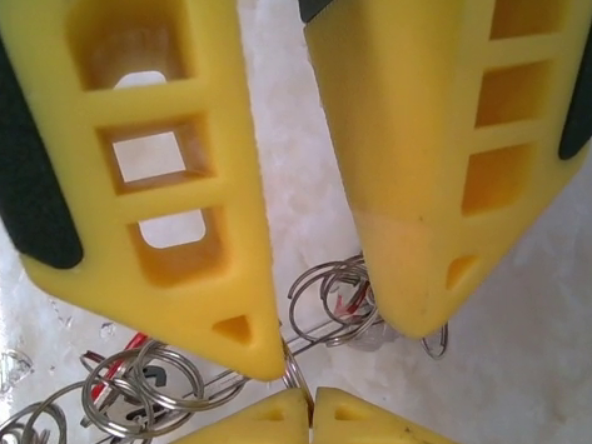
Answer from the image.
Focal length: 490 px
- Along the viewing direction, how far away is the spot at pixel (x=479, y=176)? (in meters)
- Depth: 0.073 meters.
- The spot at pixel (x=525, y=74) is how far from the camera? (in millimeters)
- 64 millimeters, roughly.
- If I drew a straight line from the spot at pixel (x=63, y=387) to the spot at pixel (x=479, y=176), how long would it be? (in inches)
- approx 8.5 inches
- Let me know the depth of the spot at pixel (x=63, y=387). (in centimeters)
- It's 22.2 centimeters away.
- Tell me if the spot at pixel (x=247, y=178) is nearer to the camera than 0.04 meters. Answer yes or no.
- no
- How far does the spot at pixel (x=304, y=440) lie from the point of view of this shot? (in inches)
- About 2.8 inches from the camera.
